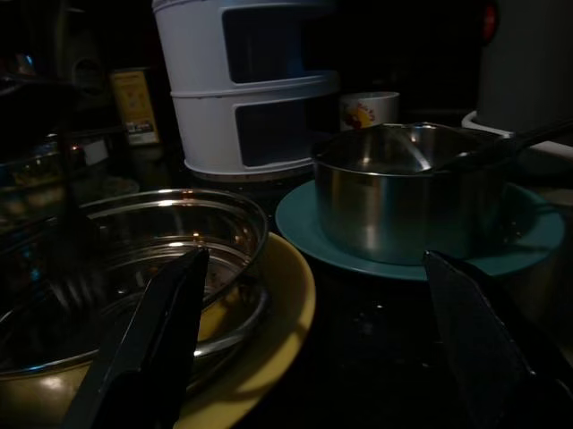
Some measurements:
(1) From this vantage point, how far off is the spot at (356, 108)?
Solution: 49.5 centimeters
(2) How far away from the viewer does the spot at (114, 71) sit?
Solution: 68.1 centimeters
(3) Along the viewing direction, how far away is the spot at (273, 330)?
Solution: 18.3 centimeters
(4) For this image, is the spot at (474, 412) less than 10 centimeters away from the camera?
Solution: yes
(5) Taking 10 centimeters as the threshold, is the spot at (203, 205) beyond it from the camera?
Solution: yes
